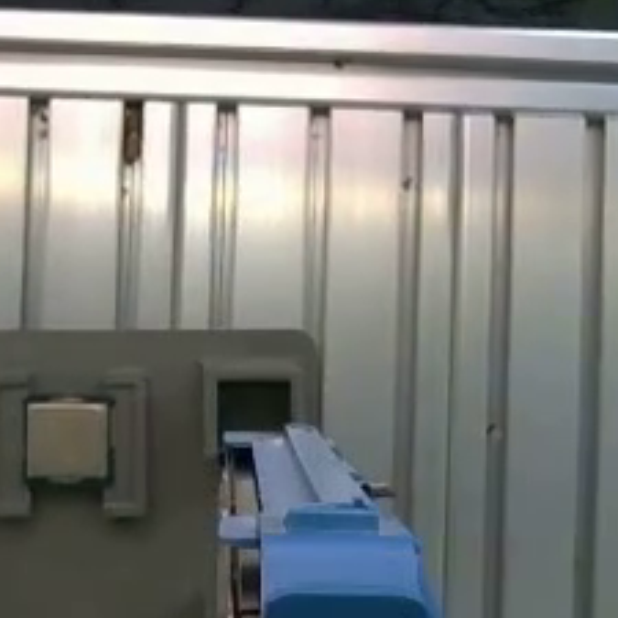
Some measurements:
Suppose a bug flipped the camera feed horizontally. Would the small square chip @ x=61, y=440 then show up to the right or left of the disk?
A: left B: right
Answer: B
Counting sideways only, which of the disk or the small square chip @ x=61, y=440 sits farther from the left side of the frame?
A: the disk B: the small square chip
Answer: A
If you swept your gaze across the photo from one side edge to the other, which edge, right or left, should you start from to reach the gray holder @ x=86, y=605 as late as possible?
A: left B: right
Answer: B
